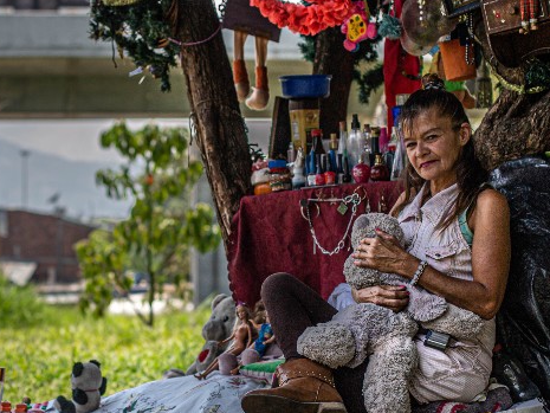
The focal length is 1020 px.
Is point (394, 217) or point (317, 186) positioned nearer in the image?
point (394, 217)

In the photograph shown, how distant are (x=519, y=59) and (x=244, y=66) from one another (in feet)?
6.37

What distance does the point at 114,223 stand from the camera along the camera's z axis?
1345 cm

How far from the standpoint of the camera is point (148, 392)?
5.00 meters

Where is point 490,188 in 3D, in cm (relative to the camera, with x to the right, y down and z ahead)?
(73, -6, 357)

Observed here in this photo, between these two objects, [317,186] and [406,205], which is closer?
[406,205]

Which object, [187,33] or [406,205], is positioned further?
[187,33]

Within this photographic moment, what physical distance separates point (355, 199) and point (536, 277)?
1047 mm

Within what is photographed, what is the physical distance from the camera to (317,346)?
3.48 metres

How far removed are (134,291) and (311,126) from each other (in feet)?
38.5

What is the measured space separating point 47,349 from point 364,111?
32.2ft

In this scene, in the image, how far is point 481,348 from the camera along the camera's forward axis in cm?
351

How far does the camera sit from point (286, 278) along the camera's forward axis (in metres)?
3.76

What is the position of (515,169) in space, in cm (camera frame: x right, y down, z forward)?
(88, -13, 390)

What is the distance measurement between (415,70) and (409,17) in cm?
62

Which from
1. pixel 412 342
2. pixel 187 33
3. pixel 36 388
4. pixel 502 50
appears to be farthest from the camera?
pixel 36 388

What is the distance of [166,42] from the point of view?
18.5ft

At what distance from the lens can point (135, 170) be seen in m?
12.4

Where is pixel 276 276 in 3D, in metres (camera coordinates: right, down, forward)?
(0.00, 0.26, 3.77)

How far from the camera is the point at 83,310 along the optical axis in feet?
43.6

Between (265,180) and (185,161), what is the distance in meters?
9.20

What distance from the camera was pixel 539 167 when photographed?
3838mm

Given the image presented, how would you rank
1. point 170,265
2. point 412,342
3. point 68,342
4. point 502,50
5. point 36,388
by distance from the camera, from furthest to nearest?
point 170,265, point 68,342, point 36,388, point 502,50, point 412,342
